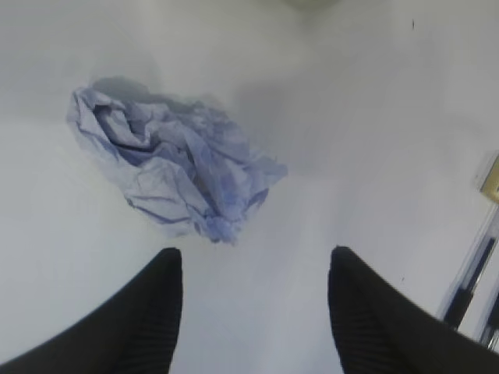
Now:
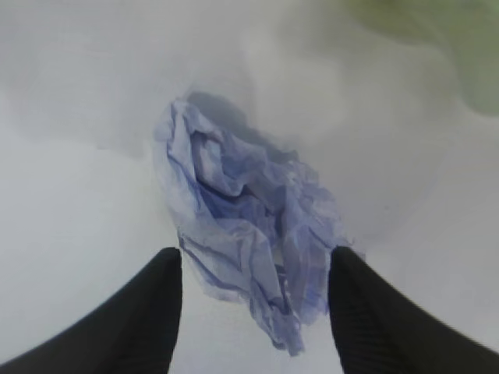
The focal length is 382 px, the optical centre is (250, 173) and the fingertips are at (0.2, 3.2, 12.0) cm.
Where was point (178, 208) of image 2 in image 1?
[106, 169]
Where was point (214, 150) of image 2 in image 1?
[119, 117]
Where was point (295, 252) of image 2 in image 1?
[205, 169]
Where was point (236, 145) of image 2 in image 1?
[141, 109]
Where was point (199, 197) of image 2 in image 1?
[116, 154]
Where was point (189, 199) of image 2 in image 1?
[108, 157]
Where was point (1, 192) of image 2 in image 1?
out of view
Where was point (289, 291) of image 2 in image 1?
[215, 202]
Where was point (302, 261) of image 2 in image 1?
[212, 173]
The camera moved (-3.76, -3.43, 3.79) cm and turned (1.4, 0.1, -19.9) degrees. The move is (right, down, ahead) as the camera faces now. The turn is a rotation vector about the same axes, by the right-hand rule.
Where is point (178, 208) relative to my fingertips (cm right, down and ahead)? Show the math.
In image 1: (106, 169)
Lens distortion: small
Corrected for the turn = (106, 169) rotated by (-1.4, -0.1, 19.9) degrees = (114, 129)
Shift in y = 129 - 208 = -79 px
Pixels from centre = 129 - 173 = -44 px
Depth = (focal length * move down - pixels from centre * move ahead) / shift = (382 * (-3.43) - (-44) * 3.79) / (-79) = (-1310.26 - (-166.76)) / (-79) = -1143.5 / (-79) = 14.5 cm
Right of the camera = (x - centre x) * depth / focal length = (178 - 250) * 14.5 / 382 = -2.7 cm
Down from the camera = (y - centre y) * depth / focal length = (208 - 173) * 14.5 / 382 = 1.3 cm
Offset = (right, down, depth) - fingertips = (-2.7, 1.3, 14.5) - (0.2, 3.2, 12.0) = (-2.9, -1.9, 2.5) cm
Between the fingers? no
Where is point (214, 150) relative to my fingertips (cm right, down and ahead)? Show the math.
In image 1: (119, 117)
Lens distortion: small
Corrected for the turn = (119, 117) rotated by (-1.4, -0.1, 19.9) degrees = (144, 85)
Shift in x = 144 - 214 = -70 px
Pixels from centre = 144 - 250 = -106 px
Depth = (focal length * move right - pixels from centre * move ahead) / shift = (382 * (-3.76) - (-106) * 3.79) / (-70) = (-1436.32 - (-401.74)) / (-70) = -1034.58 / (-70) = 14.8 cm
Right of the camera = (x - centre x) * depth / focal length = (214 - 250) * 14.8 / 382 = -1.4 cm
Down from the camera = (y - centre y) * depth / focal length = (150 - 173) * 14.8 / 382 = -0.9 cm
Offset = (right, down, depth) - fingertips = (-1.4, -0.9, 14.8) - (0.2, 3.2, 12.0) = (-1.6, -4.1, 2.8) cm
Between the fingers? no
